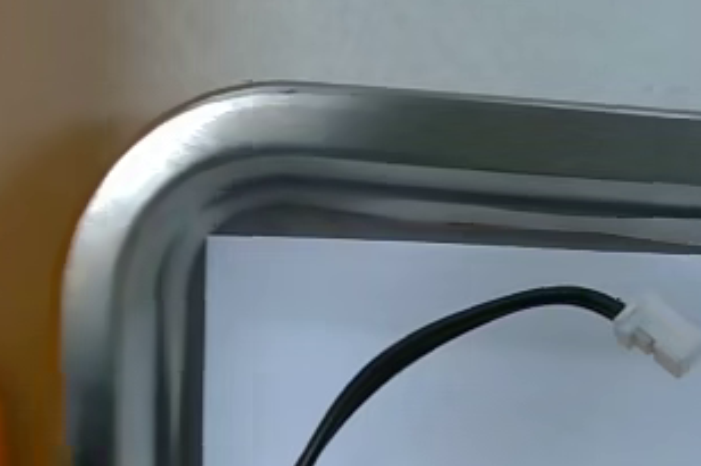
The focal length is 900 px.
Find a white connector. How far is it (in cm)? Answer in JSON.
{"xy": [670, 339], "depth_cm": 19.0}
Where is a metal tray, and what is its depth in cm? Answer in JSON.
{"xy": [133, 298], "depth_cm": 15.6}
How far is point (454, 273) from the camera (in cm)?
18.3
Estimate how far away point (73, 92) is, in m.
0.173
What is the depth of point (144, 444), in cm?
17.1
